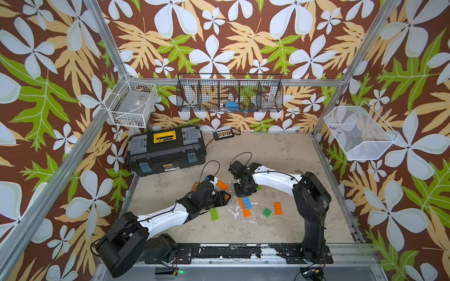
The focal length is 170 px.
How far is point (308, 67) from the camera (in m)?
0.907
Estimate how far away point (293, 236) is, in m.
0.815
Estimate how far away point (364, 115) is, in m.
0.820
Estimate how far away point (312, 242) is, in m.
0.618
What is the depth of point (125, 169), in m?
0.948
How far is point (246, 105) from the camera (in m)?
1.102
